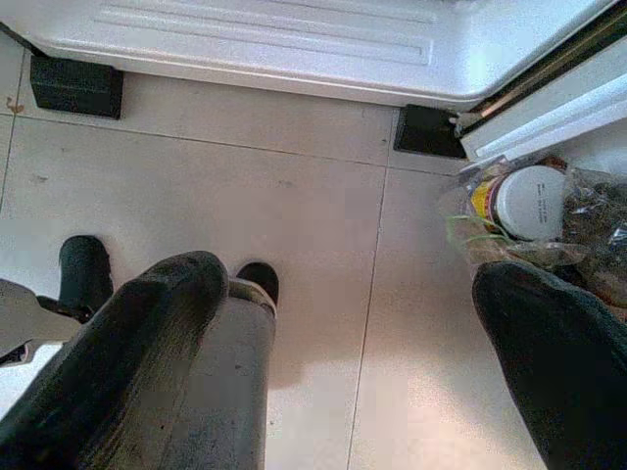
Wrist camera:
Guess how far the point at (242, 20) is from the lens.
=> About 49.2 centimetres.
Tell me the distance from the viewpoint to the point at (553, 377).
=> About 7.2 centimetres.
How far from the point at (147, 356) is the point at (58, 131)?
=> About 65.3 centimetres.
Does the point at (252, 129) appear deeper in the image than the point at (147, 356)?
=> Yep.
